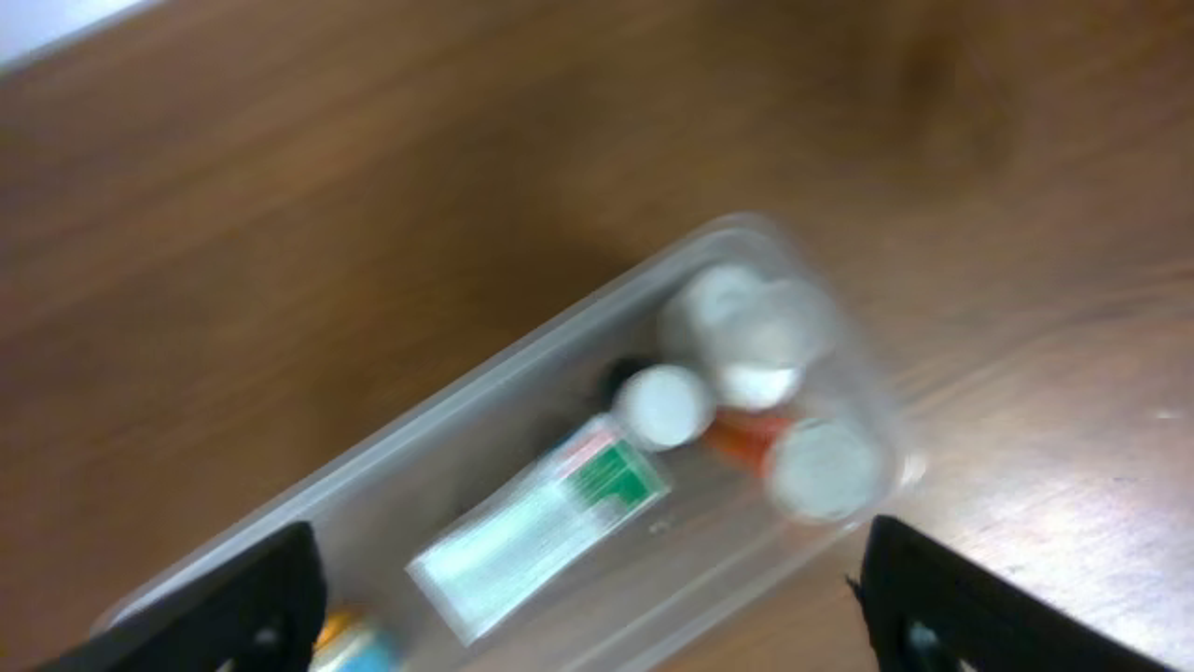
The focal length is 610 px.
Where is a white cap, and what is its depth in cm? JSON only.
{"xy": [665, 400], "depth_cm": 22.4}
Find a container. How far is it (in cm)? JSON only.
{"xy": [706, 551], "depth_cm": 33.5}
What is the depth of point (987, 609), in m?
0.07
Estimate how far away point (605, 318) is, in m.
0.34
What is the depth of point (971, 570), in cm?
7.4
